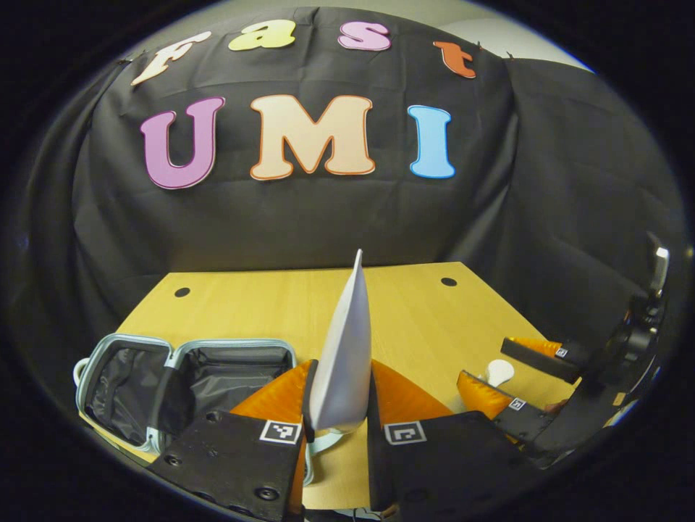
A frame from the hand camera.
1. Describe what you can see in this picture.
Your orange-fingered gripper holds a thin white object over a light wooden table with an open suitcase on it, while another gripper is at the right and colourful letters hang on a black curtain behind.
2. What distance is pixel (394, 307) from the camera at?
The distance from the camera to pixel (394, 307) is 21.3 inches.
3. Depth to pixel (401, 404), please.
Pixel (401, 404) lies at roughly 3.3 inches from the camera.
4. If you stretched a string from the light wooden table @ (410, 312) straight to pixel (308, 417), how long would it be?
Measured point to point, the light wooden table @ (410, 312) and pixel (308, 417) are 18.8 inches apart.
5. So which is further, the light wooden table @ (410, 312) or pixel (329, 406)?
Between the light wooden table @ (410, 312) and pixel (329, 406), the object deeper in the scene is the light wooden table @ (410, 312).
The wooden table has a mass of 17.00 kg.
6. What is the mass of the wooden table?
17.00 kg
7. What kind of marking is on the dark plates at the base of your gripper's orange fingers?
Each plate has a square black-and-white marker printed on a white tag.
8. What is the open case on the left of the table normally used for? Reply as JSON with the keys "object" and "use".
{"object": "suitcase", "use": "packing and carrying belongings when travelling"}
